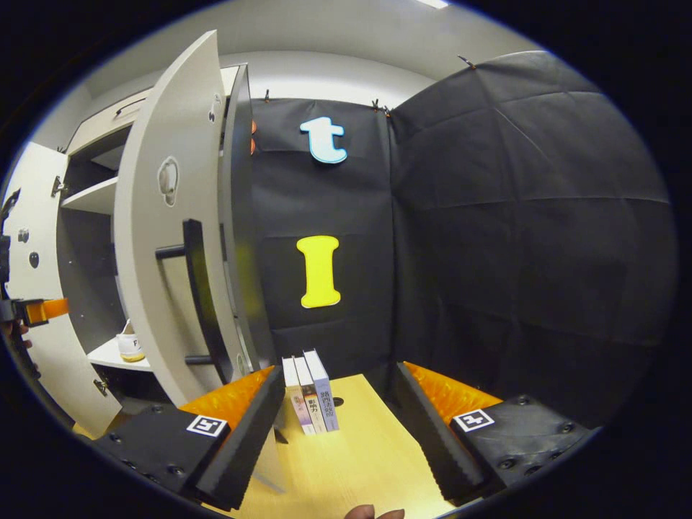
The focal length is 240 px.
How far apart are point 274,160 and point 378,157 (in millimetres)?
482

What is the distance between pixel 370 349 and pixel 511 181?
3.166ft

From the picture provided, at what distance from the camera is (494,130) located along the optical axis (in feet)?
1.606

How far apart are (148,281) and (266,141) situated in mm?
922

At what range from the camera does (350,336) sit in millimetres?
967

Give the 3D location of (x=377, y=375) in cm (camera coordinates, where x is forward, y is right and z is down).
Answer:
(105.1, 16.9, 67.5)

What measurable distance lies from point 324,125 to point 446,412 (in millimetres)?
1122

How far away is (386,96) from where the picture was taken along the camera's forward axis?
1.028 metres

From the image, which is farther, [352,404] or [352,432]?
[352,404]

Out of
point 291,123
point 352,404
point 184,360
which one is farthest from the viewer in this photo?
point 291,123

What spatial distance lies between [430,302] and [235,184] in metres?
0.786

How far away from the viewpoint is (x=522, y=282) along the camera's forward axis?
0.505 metres

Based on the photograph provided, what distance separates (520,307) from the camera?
1.657 feet

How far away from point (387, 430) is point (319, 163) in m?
1.107

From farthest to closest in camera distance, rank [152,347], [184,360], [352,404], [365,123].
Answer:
1. [365,123]
2. [352,404]
3. [184,360]
4. [152,347]

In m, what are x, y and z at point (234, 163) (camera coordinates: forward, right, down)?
(0.349, -0.198, -0.199)

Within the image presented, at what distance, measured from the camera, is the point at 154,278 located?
11.8cm

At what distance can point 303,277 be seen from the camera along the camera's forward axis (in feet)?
2.876

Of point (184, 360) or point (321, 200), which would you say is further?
point (321, 200)

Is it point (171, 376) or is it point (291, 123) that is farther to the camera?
point (291, 123)

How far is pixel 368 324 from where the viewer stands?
1000 millimetres

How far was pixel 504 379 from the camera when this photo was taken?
20.15 inches

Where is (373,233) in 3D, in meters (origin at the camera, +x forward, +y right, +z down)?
(0.986, 0.117, -0.125)
